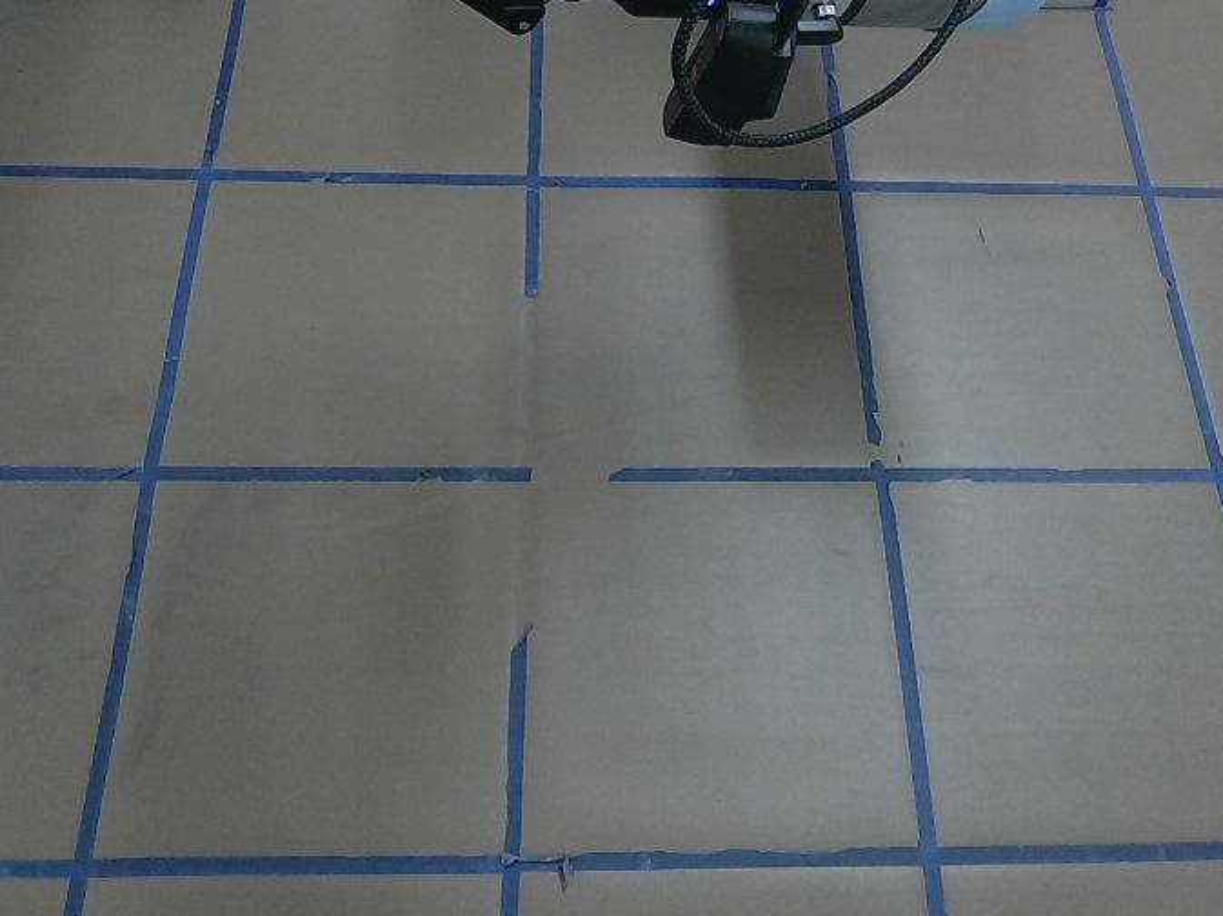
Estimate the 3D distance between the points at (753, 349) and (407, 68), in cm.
36.6
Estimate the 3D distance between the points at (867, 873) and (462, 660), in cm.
27.2
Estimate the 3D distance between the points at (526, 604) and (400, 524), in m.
0.099
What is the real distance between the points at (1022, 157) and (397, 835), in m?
0.667
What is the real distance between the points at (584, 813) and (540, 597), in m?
0.132
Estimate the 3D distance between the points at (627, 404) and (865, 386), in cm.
17.0
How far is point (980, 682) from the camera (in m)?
0.798
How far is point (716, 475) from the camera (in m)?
0.858
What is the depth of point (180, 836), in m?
0.732
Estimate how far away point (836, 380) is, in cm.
90.0
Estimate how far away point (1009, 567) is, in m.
0.836
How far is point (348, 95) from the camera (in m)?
0.999
